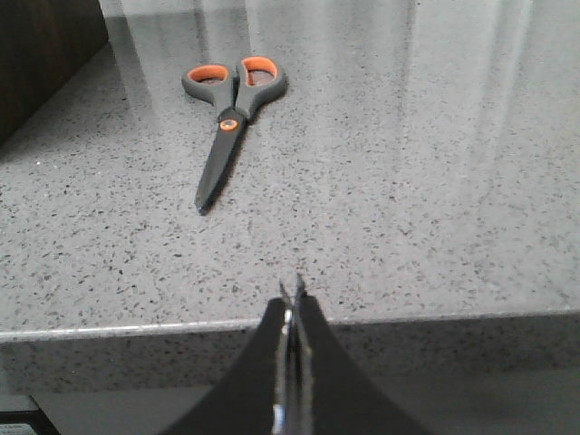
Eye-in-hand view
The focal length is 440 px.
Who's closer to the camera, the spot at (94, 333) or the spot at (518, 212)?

the spot at (94, 333)

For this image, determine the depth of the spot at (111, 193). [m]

0.242 metres

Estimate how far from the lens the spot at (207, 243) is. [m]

0.206 metres

